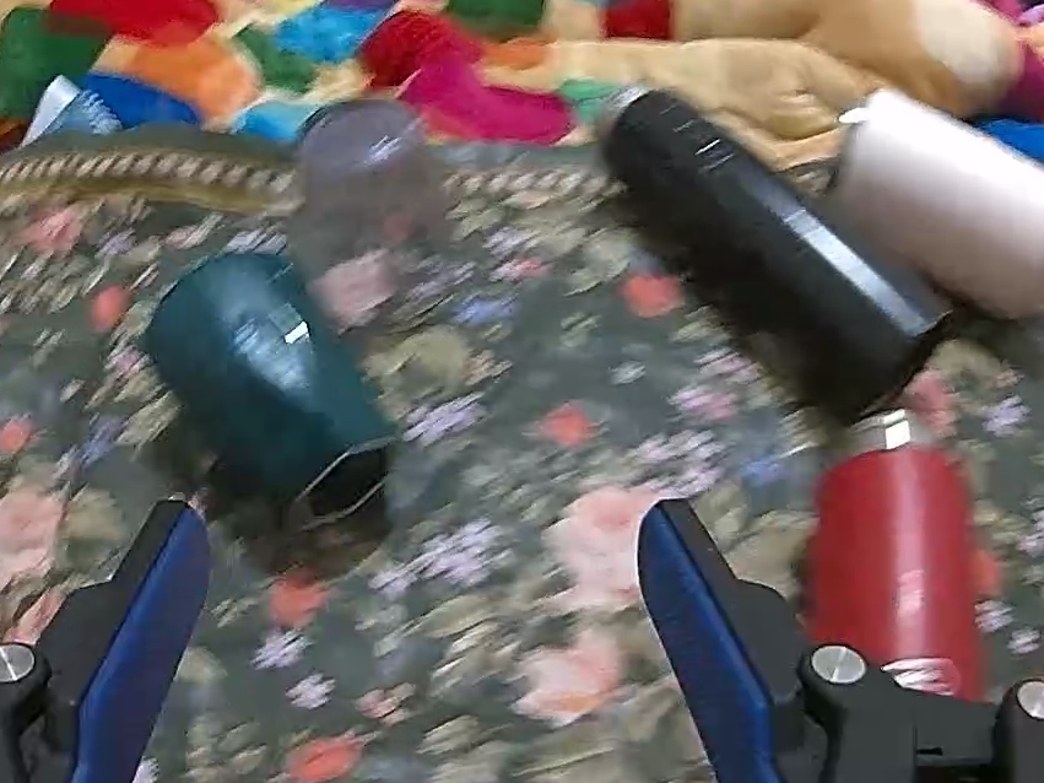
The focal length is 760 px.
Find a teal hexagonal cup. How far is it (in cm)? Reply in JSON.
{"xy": [277, 383], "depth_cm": 23.5}
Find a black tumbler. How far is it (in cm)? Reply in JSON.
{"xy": [768, 266], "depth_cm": 28.8}
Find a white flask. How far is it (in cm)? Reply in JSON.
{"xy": [958, 205], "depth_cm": 29.1}
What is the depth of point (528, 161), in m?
0.532
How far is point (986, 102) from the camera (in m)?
0.608
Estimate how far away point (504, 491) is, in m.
0.267
